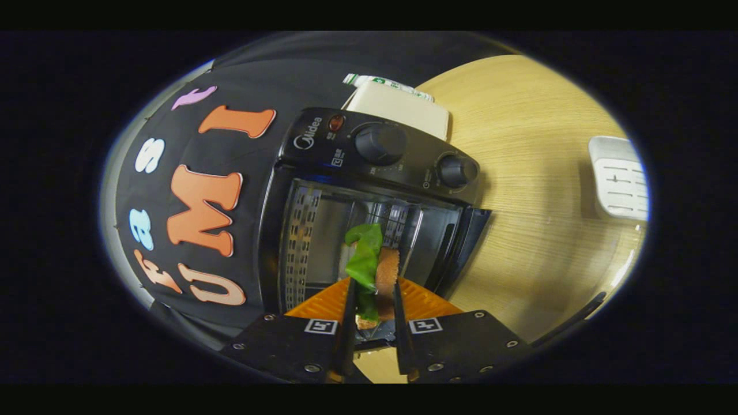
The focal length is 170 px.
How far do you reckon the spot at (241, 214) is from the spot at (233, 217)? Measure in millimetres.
35 millimetres

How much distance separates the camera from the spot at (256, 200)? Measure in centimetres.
48.1 centimetres

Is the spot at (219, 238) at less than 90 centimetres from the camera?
yes

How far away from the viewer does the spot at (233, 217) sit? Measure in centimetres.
46.2 centimetres

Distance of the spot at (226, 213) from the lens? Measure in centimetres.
44.6 centimetres

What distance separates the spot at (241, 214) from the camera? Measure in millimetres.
472 millimetres

